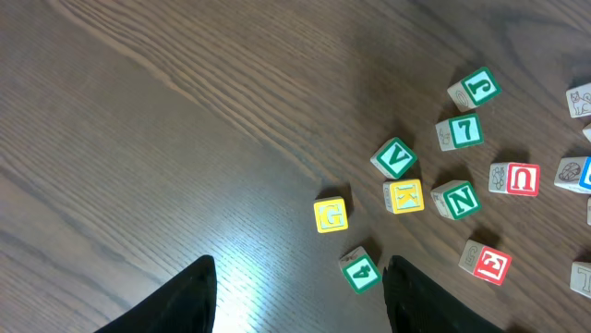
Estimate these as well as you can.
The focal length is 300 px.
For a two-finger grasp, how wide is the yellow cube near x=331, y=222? About 1.1 inches
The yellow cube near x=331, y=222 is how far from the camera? About 11.6 inches
